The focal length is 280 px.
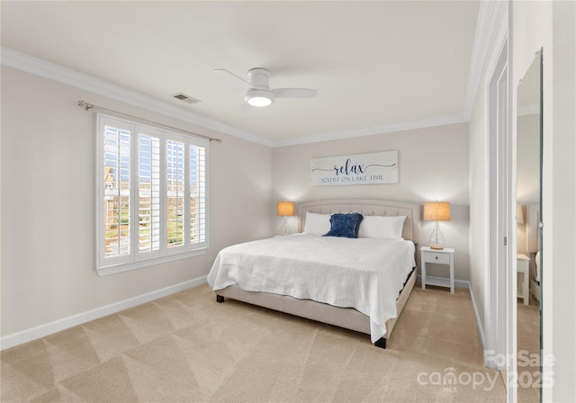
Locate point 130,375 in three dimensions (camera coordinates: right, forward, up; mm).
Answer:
(-1161, 2057, -1280)

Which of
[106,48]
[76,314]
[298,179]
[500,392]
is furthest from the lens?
[298,179]

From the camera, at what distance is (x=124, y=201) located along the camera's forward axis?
3270 millimetres

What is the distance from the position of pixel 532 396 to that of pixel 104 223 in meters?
3.63

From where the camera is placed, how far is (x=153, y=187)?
11.8 feet

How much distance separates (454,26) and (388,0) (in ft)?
2.13

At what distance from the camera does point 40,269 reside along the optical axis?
8.74 ft

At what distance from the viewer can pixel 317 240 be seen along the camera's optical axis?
13.2ft

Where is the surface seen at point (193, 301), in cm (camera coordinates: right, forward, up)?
(-120, 354, -127)

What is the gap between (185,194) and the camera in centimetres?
401

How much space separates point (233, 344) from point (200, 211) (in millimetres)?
2243

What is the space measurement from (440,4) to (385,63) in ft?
2.55

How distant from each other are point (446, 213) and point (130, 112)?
440 cm

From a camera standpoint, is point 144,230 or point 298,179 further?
point 298,179

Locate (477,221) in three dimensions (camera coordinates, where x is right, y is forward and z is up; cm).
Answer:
(194, 286, -21)

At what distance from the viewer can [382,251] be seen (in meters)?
3.20

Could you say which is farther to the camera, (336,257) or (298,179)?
(298,179)

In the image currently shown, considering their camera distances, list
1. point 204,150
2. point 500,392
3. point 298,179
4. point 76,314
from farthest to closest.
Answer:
point 298,179 > point 204,150 > point 76,314 > point 500,392

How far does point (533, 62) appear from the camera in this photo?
3.40 ft

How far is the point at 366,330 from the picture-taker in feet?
8.09

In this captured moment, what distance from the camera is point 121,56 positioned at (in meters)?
2.53

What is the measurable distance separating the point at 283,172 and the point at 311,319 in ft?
11.3

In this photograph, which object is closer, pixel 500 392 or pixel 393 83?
pixel 500 392
